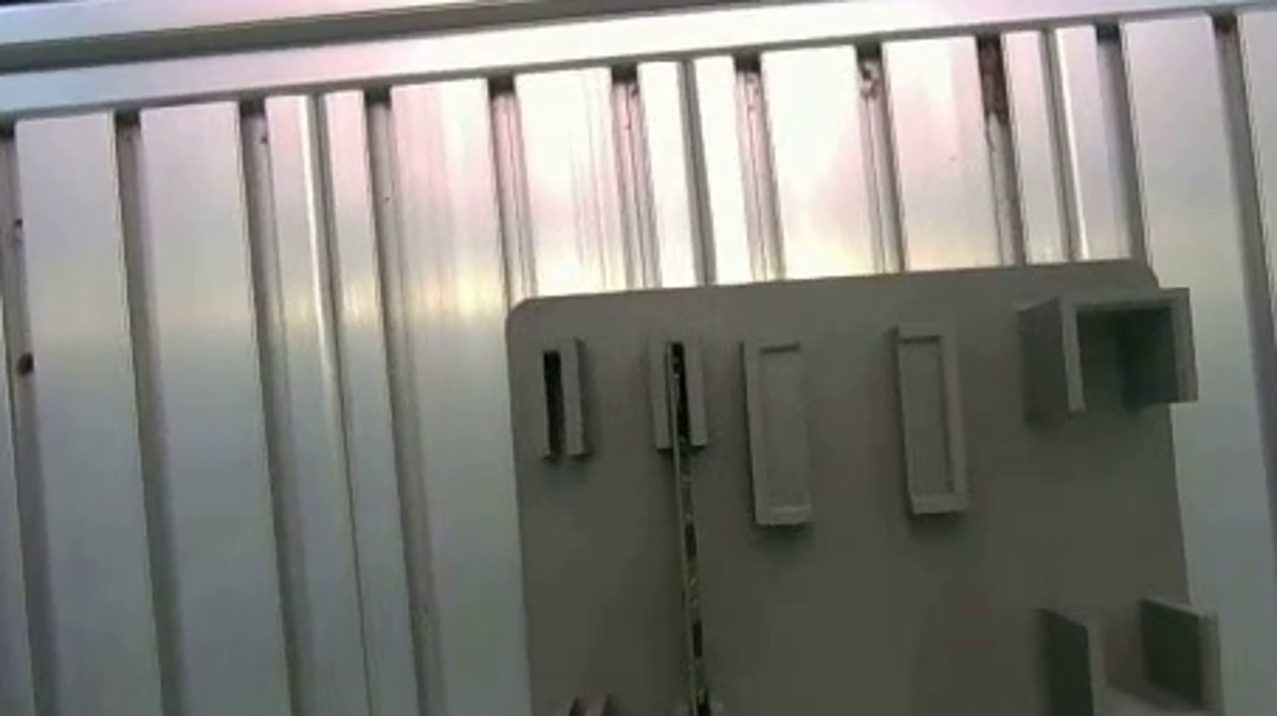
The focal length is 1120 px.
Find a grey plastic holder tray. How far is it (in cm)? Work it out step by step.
Pixel: (934, 463)
Edge pixels: (530, 618), (1182, 570)
Apparent size = sqrt((1182 - 530)^2 + (618 - 570)^2) = 654 px
Actual size: about 20.4 cm
Depth = focal length * actual size / apparent size = 1120 * 20.4 / 654 = 34.9 cm
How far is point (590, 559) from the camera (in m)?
0.344
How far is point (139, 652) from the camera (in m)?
0.347
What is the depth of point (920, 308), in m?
0.350
